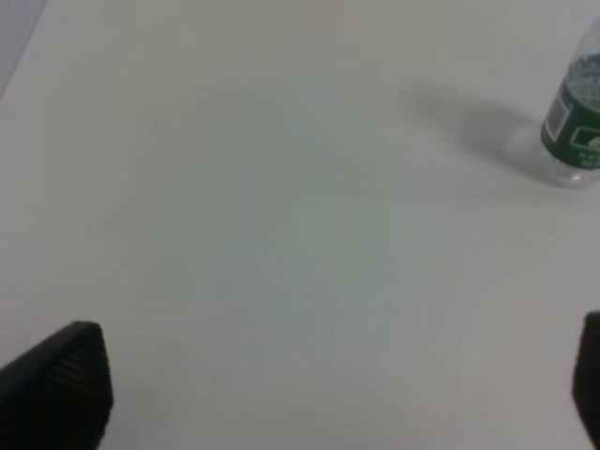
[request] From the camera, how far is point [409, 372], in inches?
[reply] I'd say 13 in.
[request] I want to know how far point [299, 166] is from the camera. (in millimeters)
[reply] Looks like 414 mm.
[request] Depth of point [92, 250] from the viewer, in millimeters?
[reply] Looks like 372 mm.
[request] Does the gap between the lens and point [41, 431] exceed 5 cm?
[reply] yes
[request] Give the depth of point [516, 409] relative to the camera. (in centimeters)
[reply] Maybe 31 cm.
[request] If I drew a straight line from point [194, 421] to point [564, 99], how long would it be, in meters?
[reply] Somewhere around 0.28 m.
